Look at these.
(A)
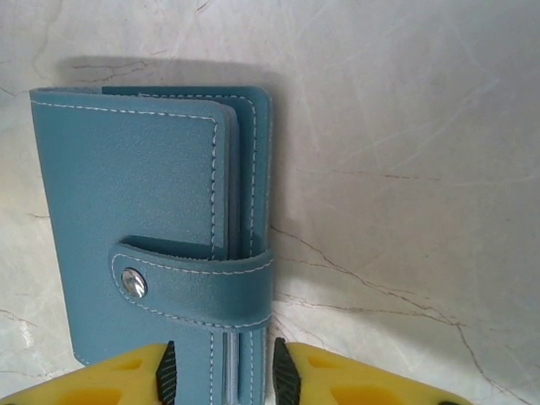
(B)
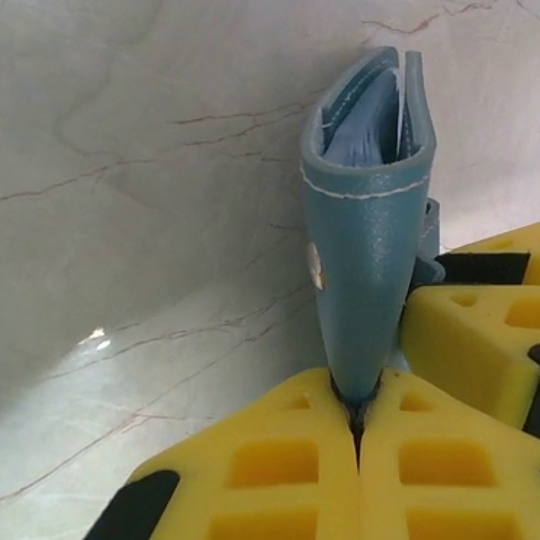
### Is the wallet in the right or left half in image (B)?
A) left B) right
B

